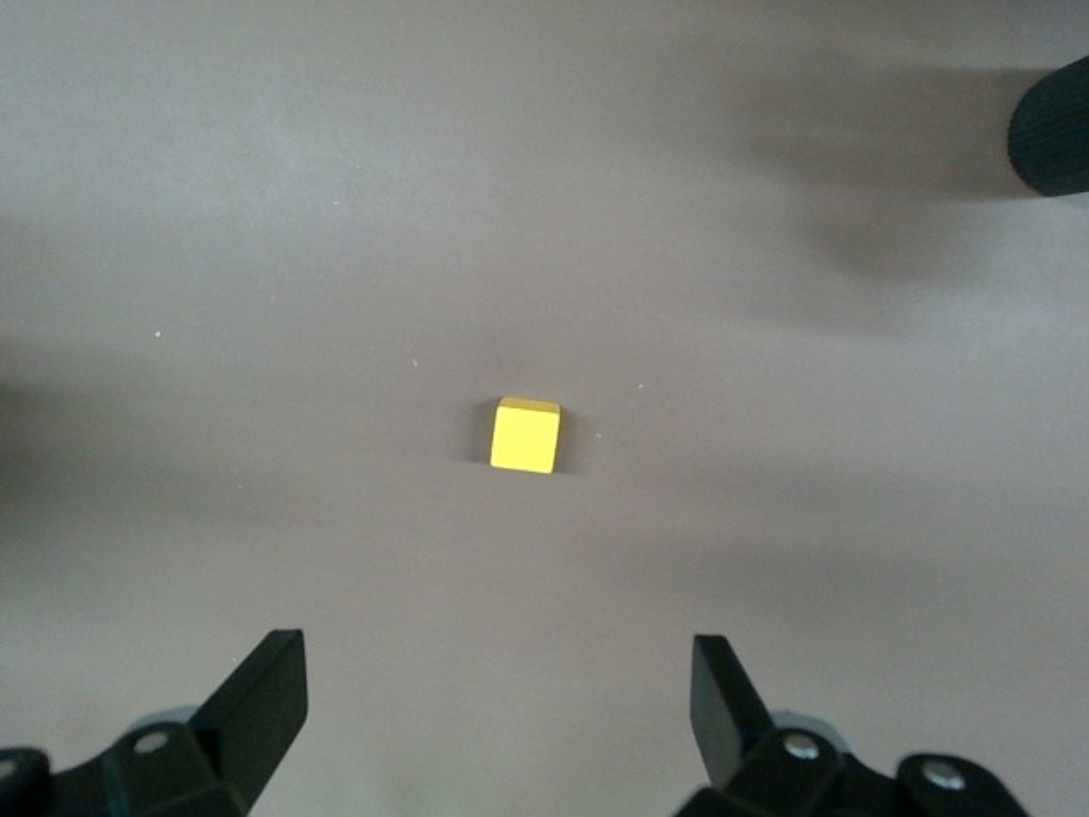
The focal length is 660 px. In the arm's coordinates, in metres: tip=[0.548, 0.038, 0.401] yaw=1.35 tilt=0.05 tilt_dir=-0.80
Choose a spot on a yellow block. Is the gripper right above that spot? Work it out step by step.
Yellow block: at (528, 424)
Going straight down, the gripper lands at: (542, 418)
Error right in the picture ≈ -0.011 m
Error up in the picture ≈ -0.005 m
Picture right, in the arm's axes = (cos(yaw), sin(yaw)) = (cos(1.35), sin(1.35)) = (0.219, 0.976)
Picture up, in the arm's axes = (-sin(yaw), cos(yaw)) = (-0.976, 0.219)
Move = error right × picture right + error up × picture up = -0.011 × (0.219, 0.976) + (-0.005) × (-0.976, 0.219) = (0.002, -0.012) m
Goal = tip + move = (0.548, 0.038) + (0.002, -0.012) = (0.550, 0.026) m
Length of the move = √(0.002² + (-0.012)²) = 0.012 m
Lined up (within 0.02 m)? 0.012 < 0.02, so yes
